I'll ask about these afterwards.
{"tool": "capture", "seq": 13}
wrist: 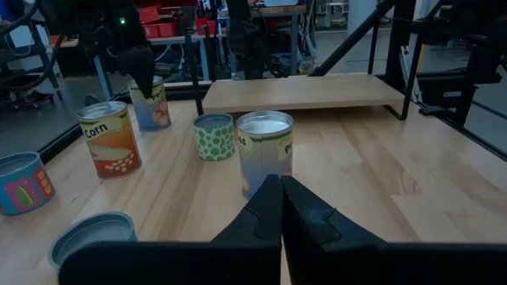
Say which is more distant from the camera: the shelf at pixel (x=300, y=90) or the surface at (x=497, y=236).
the shelf at pixel (x=300, y=90)
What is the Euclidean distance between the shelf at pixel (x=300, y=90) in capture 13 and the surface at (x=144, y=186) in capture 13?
0.382 m
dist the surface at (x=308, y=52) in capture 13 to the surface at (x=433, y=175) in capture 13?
3.459 m
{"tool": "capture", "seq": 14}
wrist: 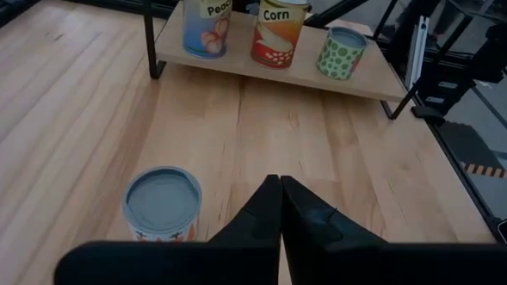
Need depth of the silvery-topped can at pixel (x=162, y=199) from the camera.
0.226 m
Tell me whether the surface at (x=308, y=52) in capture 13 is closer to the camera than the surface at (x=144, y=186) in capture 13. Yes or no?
no
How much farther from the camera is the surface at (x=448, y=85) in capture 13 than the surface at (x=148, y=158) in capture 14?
0.404 m
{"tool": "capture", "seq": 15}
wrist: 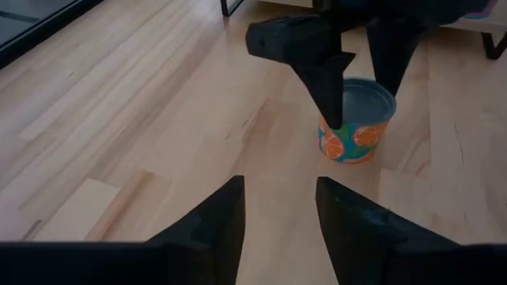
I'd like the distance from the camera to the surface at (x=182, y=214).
0.257 m
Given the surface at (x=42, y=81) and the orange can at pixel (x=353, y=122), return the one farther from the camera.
the surface at (x=42, y=81)
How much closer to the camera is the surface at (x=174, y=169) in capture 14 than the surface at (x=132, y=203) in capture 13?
0.138 m
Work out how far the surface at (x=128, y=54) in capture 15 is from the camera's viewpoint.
0.418 m
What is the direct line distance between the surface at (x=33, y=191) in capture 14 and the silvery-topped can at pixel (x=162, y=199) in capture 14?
0.160 m
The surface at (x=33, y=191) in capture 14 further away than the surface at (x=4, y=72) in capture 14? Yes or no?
no
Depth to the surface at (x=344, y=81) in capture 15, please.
0.265 m
